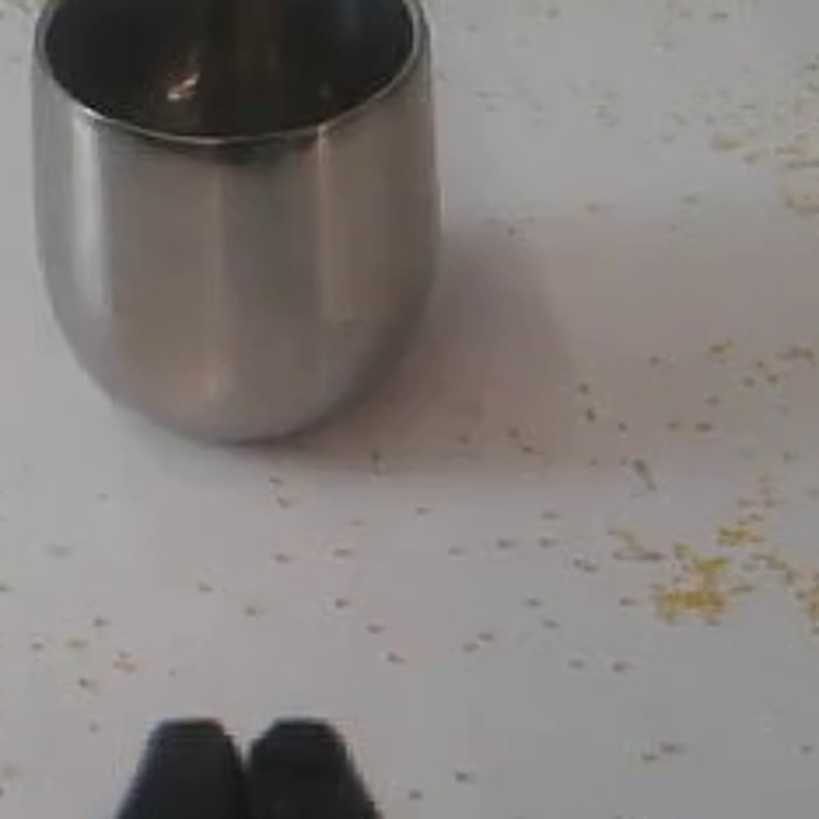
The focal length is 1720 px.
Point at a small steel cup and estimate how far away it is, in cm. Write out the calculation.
Pixel: (236, 89)
Opposite edges: (36, 189), (435, 177)
Apparent size = √((435 − 36)² + (189 − 177)²) = 399 px
Actual size ≈ 6.9 cm
Depth = focal length × actual size / apparent size = 1720 × 6.9 / 399 = 29.7 cm
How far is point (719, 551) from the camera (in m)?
0.303
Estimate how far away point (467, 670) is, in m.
0.286
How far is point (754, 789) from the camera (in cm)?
26.7
